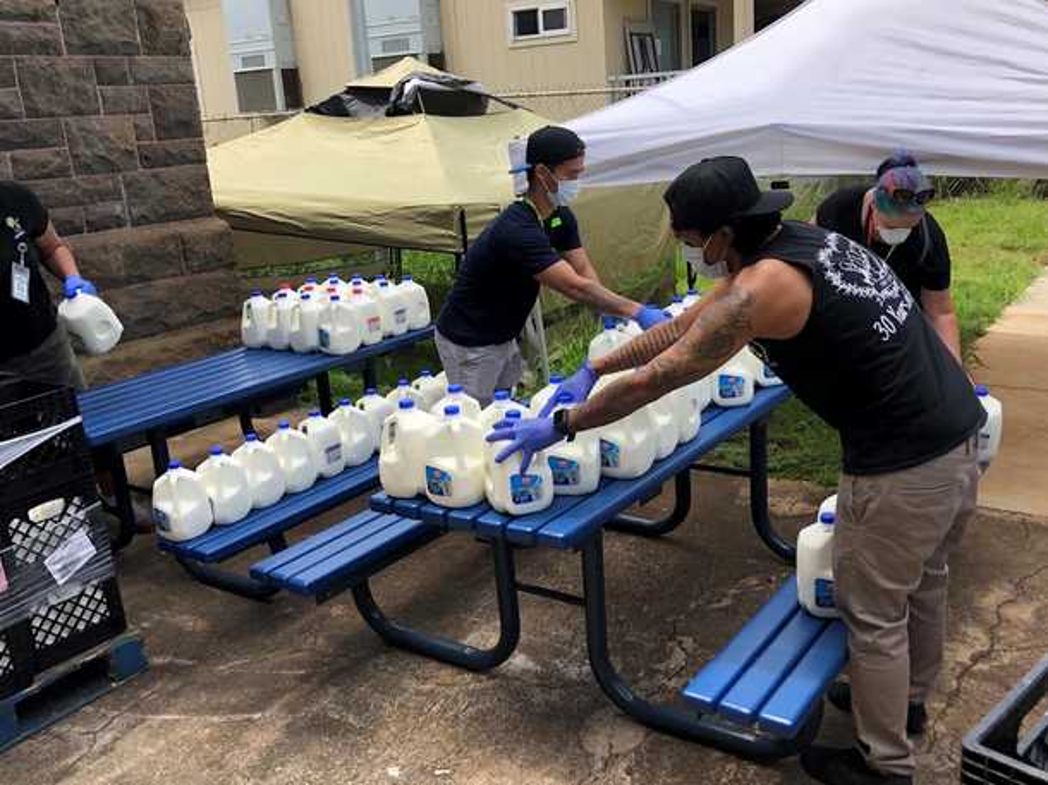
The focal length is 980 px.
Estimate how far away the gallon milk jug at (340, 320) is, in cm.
516.4
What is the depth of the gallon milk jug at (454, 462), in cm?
301.6
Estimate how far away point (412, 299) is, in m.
5.67
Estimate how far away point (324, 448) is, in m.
4.33
